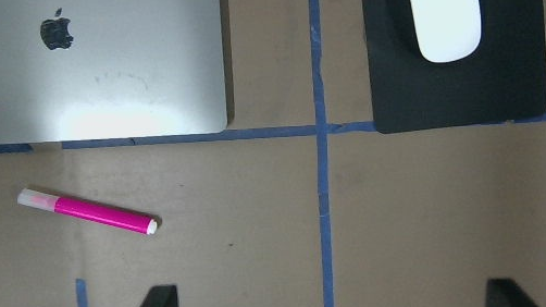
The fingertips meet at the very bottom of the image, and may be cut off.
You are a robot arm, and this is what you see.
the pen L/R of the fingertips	left
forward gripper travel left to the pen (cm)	32.1
